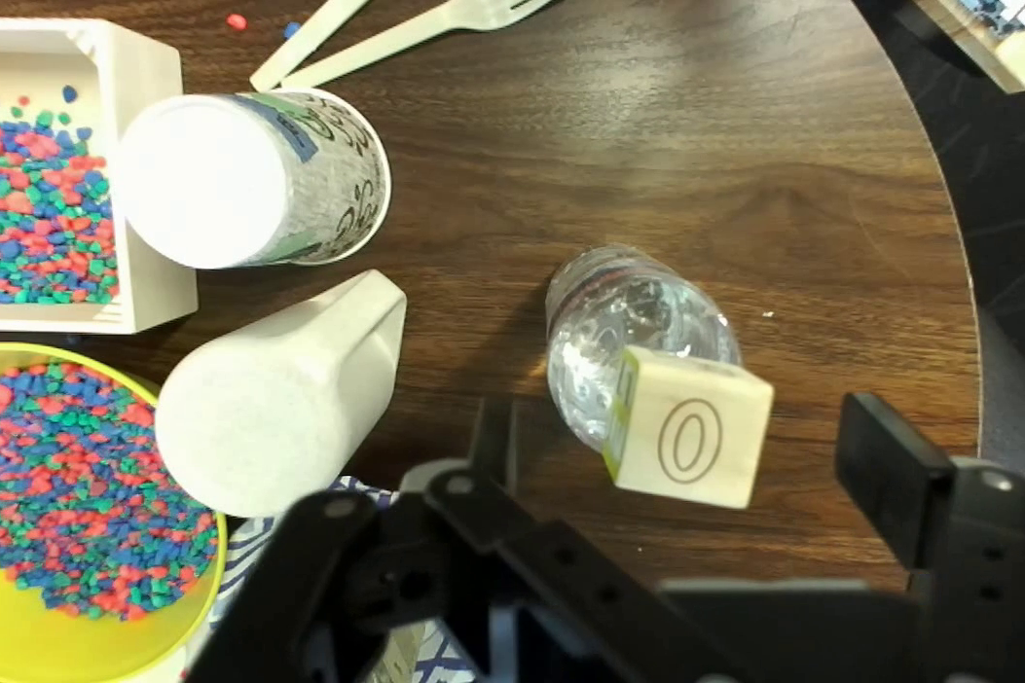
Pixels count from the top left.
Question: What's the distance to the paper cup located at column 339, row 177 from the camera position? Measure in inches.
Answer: about 12.0 in

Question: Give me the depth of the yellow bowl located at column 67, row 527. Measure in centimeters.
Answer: about 38.6 cm

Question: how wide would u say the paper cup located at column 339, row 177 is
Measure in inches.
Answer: about 2.6 in

